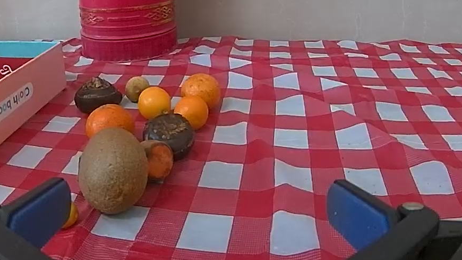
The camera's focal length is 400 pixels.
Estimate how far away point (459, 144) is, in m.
0.304
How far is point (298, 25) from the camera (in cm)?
64.7
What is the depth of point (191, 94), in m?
0.383
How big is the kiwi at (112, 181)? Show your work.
Real span: about 5.8 cm
Opposite edges: (112, 127), (112, 215)
Apparent span = 215 - 127 = 88 px
